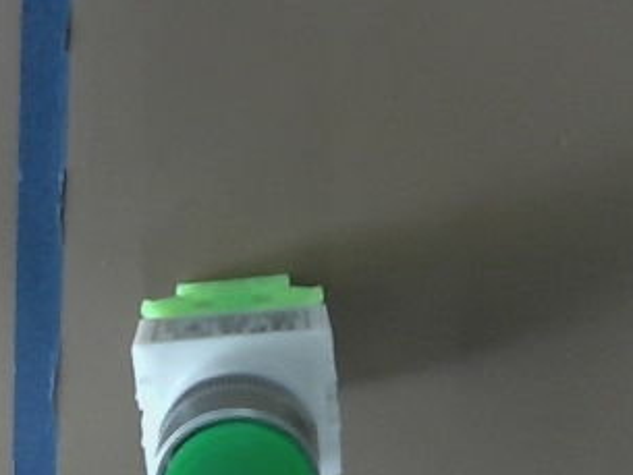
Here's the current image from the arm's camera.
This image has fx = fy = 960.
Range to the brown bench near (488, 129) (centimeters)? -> 20.3
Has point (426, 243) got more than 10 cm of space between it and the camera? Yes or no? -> yes
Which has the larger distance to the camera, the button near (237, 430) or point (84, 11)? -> point (84, 11)
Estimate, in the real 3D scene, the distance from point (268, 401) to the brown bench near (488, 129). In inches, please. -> 3.2
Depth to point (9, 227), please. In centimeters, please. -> 20.0
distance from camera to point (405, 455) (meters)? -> 0.221
